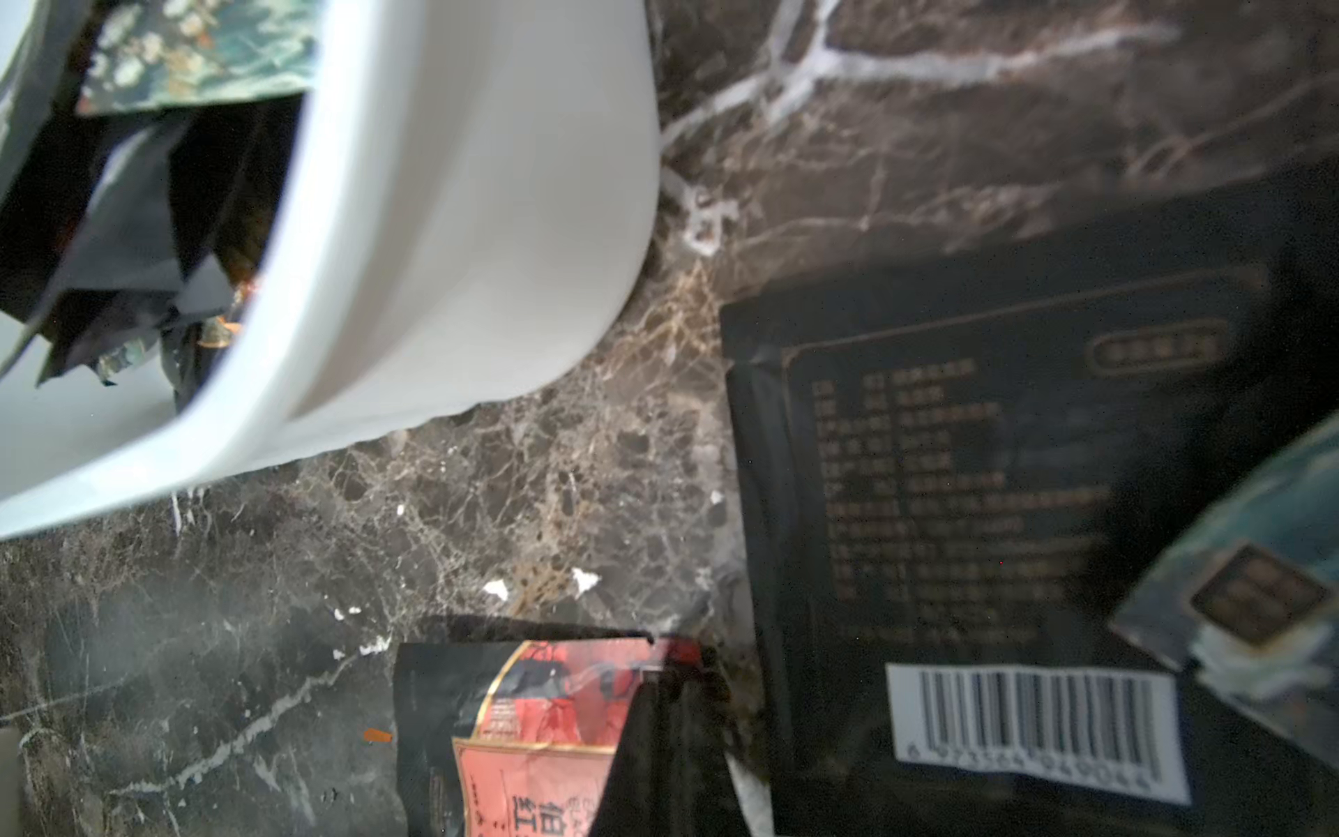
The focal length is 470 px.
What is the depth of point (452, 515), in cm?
12.7
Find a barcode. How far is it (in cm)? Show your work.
Position in the image: (1085, 727)
Edge pixels: (1032, 775), (1048, 668)
Span in the image = √((1048 − 1032)² + (775 − 668)²) = 108 px
True span ≈ 1.5 cm
Distance = focal length × true span ÷ span in the image = 470 × 1.5 ÷ 108 = 6.5 cm
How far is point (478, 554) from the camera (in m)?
0.123
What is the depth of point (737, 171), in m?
0.087
